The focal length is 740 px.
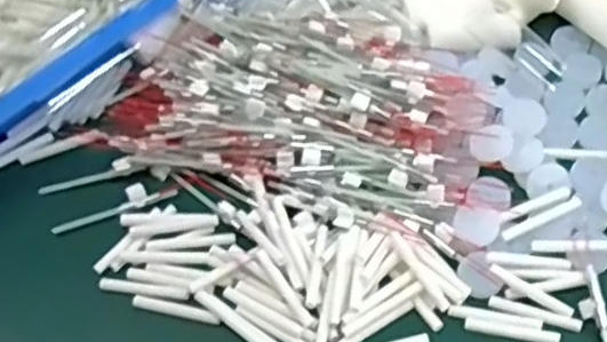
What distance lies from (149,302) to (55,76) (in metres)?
0.130

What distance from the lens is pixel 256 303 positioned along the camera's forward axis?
1.071 feet

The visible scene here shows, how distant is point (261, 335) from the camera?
1.044ft

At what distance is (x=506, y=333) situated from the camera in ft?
1.012

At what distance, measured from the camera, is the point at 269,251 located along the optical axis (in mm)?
330

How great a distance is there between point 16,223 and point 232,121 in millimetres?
115

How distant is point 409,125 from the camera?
35.8 centimetres

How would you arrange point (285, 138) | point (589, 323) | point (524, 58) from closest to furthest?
point (589, 323) → point (285, 138) → point (524, 58)

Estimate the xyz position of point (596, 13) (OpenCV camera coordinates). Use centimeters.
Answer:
(15.4, -8.2, 38.6)

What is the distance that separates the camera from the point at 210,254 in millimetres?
346

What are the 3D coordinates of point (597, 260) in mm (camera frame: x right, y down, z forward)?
(132, 40, 321)

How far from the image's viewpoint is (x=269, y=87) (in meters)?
0.370

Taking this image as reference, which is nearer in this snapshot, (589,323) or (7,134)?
(589,323)

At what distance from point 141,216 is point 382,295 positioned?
122mm

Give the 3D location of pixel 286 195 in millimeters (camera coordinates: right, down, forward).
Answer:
(-7, 12, 352)

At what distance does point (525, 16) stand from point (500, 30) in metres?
0.020

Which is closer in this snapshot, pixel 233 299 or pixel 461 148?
pixel 233 299

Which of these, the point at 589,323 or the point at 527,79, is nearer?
the point at 589,323

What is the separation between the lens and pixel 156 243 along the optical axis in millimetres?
348

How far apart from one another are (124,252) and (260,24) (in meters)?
0.132

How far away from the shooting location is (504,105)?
37.3cm

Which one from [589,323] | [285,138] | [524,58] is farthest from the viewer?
[524,58]

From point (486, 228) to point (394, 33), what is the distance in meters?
0.113
